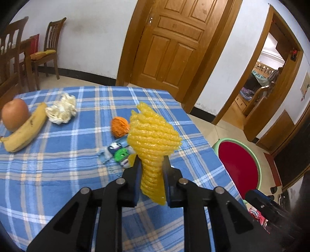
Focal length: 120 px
Estimate the true distance between the point at column 103, row 55 and the closed wooden door at pixel column 170, row 44.
[a] 1555 mm
[b] 401 mm
[c] 790 mm
[d] 203 mm
Answer: c
Estimate the distance that separates the orange peel at pixel column 120, row 127 and the crumpled white tissue at pixel column 62, row 111.
[a] 419 mm
[b] 113 mm
[c] 59 mm
[d] 217 mm
Answer: b
Could you tell me how far apart the blue plaid tablecloth at pixel column 58, row 164 and the small wrapper at pixel column 116, row 153 really are?
[a] 100 mm
[b] 440 mm
[c] 923 mm
[d] 210 mm
Answer: a
Work out how far the blue plaid tablecloth at pixel column 58, row 164 is from the camera's viewpoint.
[a] 14 mm
[b] 133 mm
[c] 30 mm
[d] 63 mm
Answer: b
